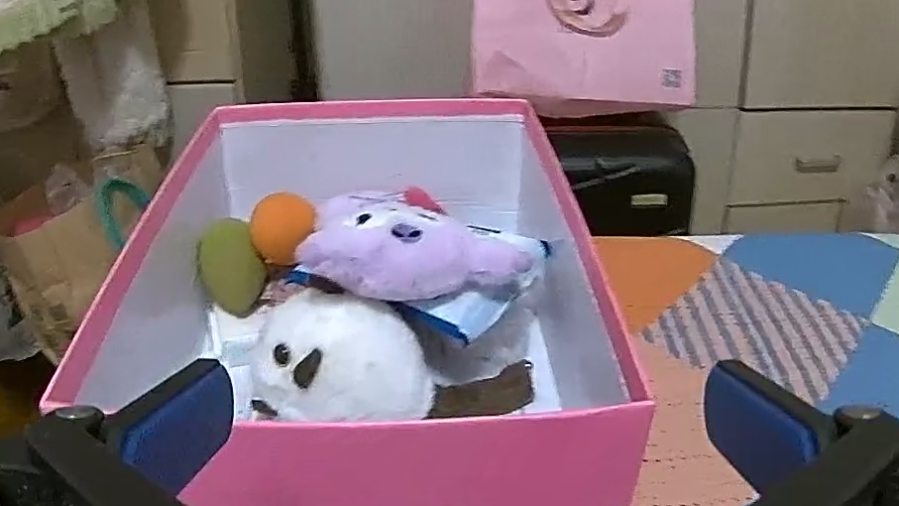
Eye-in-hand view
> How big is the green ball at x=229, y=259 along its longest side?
5.5 centimeters.
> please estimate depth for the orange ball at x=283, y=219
39.1 centimeters.
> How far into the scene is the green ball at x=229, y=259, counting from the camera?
39.5 centimeters.
